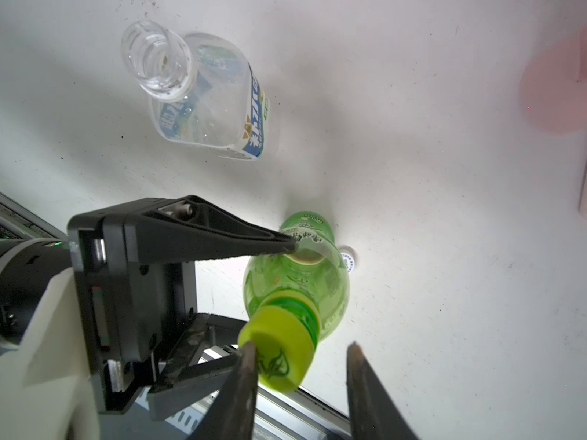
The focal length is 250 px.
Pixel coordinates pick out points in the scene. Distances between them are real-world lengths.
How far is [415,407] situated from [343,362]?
11.2cm

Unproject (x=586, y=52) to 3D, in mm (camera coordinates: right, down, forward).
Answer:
(256, -136, 207)

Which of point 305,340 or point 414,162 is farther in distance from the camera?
point 414,162

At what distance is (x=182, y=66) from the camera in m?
0.124

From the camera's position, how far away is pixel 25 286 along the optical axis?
0.128m

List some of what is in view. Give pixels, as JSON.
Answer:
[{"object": "clear labelled bottle", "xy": [207, 99]}, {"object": "white cap", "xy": [349, 260]}]

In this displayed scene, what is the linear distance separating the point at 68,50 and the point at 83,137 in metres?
0.099

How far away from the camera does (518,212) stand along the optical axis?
28.8cm

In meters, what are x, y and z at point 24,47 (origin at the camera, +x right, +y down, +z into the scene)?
(-0.341, -0.204, 0.321)

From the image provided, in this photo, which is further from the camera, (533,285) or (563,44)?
(533,285)

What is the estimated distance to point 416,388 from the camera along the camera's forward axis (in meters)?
0.326

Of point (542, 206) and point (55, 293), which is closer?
point (55, 293)

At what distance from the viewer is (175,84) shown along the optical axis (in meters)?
0.126

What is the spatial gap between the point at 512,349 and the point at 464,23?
374 millimetres

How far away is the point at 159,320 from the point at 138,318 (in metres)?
0.021

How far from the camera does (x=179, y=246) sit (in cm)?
12.0

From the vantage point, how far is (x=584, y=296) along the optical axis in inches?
11.52

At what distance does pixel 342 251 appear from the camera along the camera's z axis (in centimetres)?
30.6
